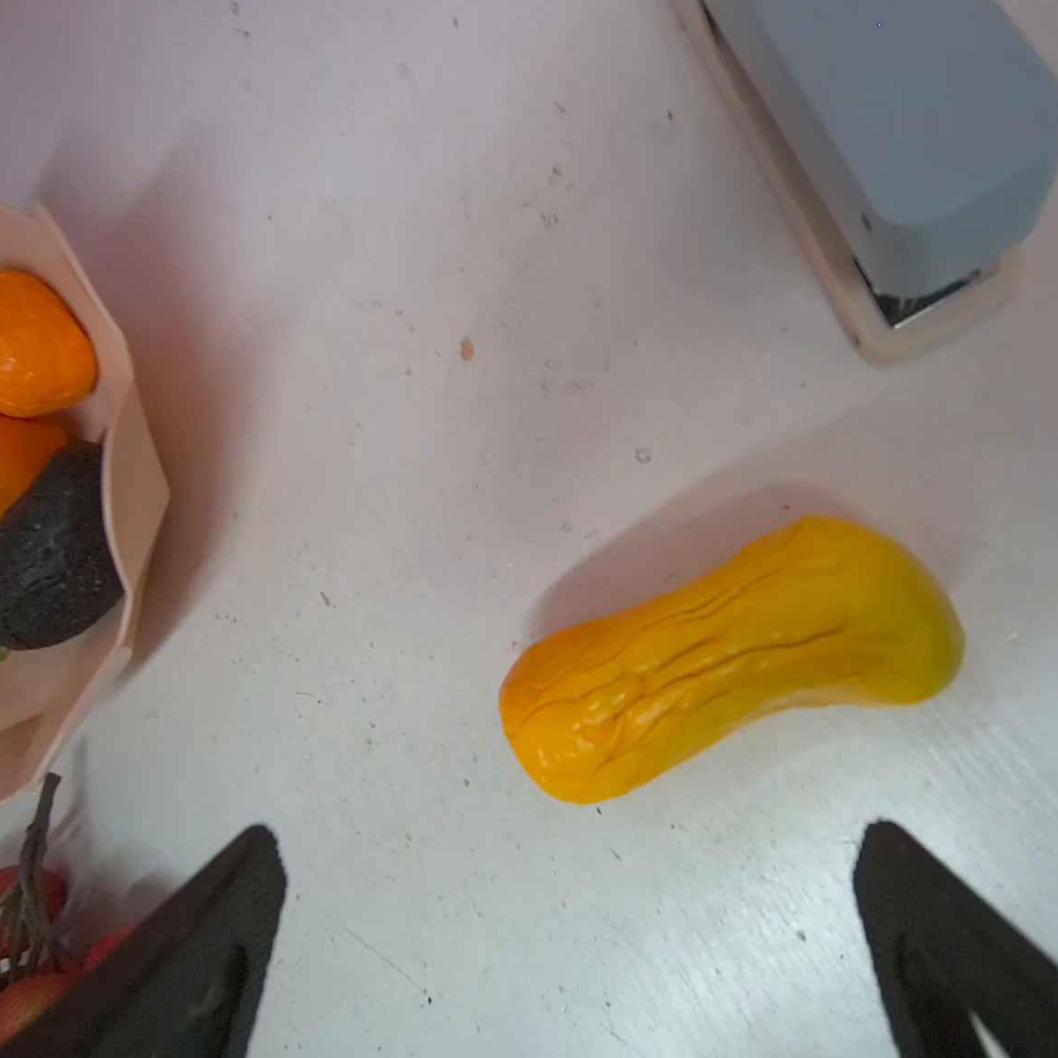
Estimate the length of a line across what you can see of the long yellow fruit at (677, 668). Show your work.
True size ≈ 11.3 cm
Opposite edges: (502, 723), (940, 586)
Apparent size = sqrt((940 - 502)^2 + (723 - 586)^2) = 459 px
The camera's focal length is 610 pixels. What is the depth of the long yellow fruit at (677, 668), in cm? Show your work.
Depth = focal length * true size / apparent size = 610 * 11.3 / 459 = 15.0 cm
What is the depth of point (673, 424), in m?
0.194
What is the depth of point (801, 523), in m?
0.153
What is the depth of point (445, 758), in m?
0.225
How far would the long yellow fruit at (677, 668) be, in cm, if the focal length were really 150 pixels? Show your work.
Depth = focal length * true size / apparent size = 150 * 11.3 / 459 = 3.7 cm
